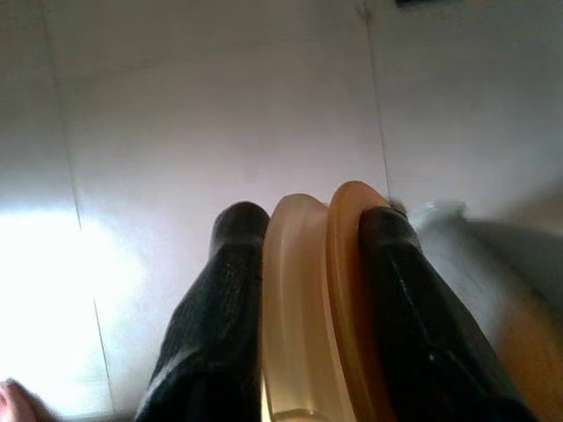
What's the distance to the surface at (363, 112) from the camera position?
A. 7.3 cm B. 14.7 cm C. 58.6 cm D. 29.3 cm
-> C
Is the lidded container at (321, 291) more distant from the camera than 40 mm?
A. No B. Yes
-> B
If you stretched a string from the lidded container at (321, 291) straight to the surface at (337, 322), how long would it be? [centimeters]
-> 0.8 cm
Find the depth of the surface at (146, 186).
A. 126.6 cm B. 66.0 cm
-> B
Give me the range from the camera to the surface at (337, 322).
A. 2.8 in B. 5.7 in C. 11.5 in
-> A
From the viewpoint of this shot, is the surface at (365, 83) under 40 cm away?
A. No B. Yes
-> A
